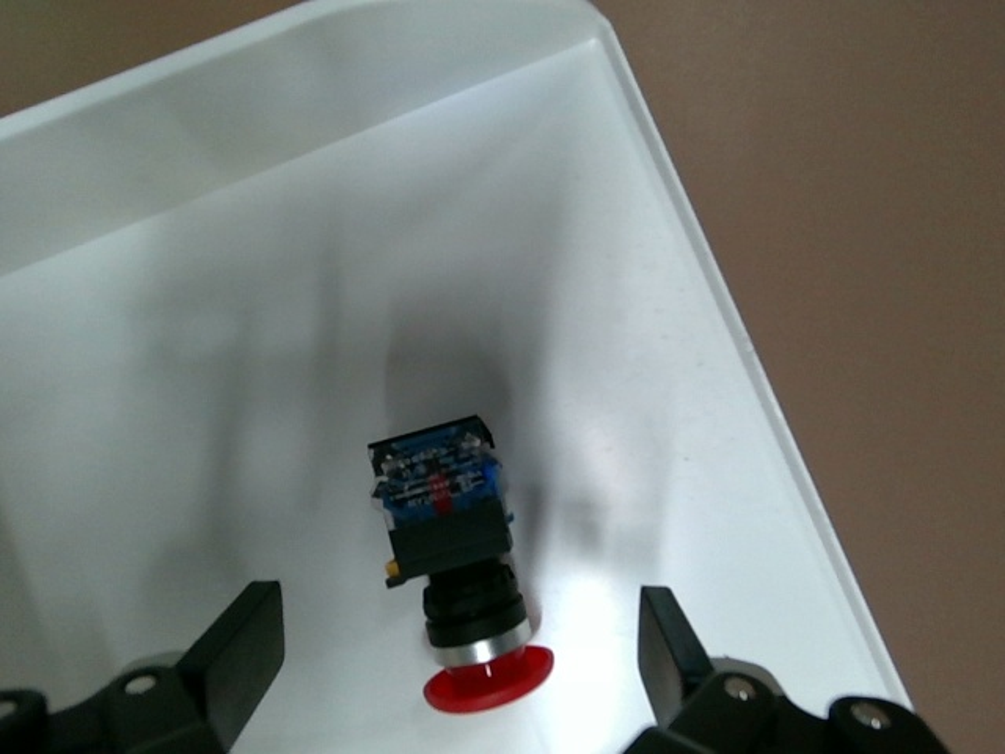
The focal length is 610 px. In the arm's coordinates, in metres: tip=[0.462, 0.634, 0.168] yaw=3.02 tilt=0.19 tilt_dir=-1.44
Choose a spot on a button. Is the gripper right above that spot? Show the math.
Button: pixel (459, 566)
Where the gripper would land: (467, 596)
Error right in the image ≈ -0.002 m
Error up in the image ≈ 0.009 m
Image right, in the arm's axes = (cos(yaw), sin(yaw)) = (cos(3.02), sin(3.02)) = (-0.993, 0.121)
Image up, in the arm's axes = (-sin(yaw), cos(yaw)) = (-0.121, -0.993)
Move = error right · image right + error up · image up = -0.002 · (-0.993, 0.121) + 0.009 · (-0.121, -0.993) = (0.001, -0.009) m
Target = tip + move = (0.462, 0.634) + (0.001, -0.009) = (0.463, 0.625) m
Distance to move = √(0.001² + (-0.009)²) = 0.009 m
Lined up (within 0.02 m)? 0.009 < 0.02, so yes
